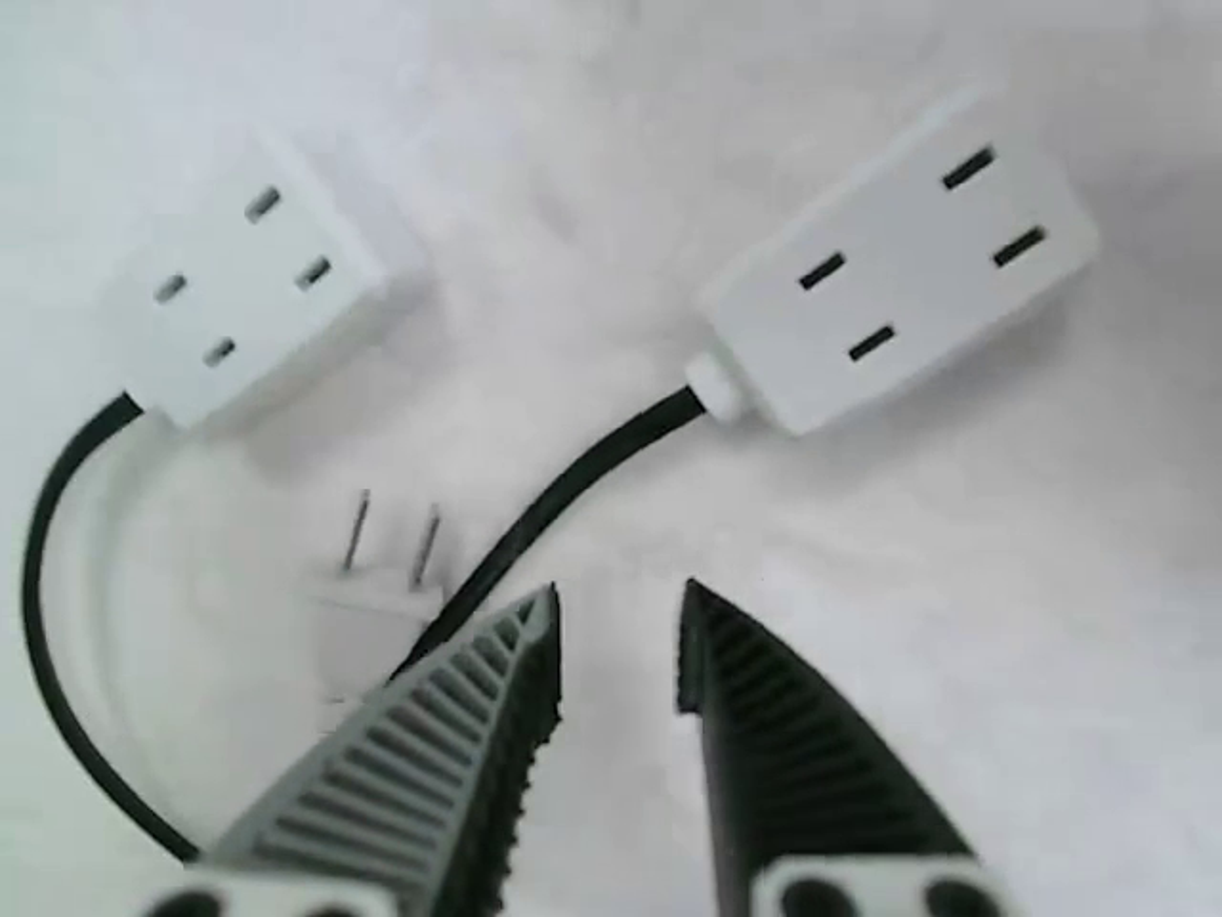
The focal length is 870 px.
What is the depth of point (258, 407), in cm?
13.9
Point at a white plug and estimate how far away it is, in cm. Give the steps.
Location: (961, 230)
Opposite edges: (817, 202), (941, 364)
Span in pixels = sqrt((941 - 817)**2 + (364 - 202)**2) = 204 px
Real span ~ 2.8 cm
Depth = focal length * real span / span in pixels = 870 * 2.8 / 204 = 11.9 cm
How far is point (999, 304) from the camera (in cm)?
11.5
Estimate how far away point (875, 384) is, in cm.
12.1
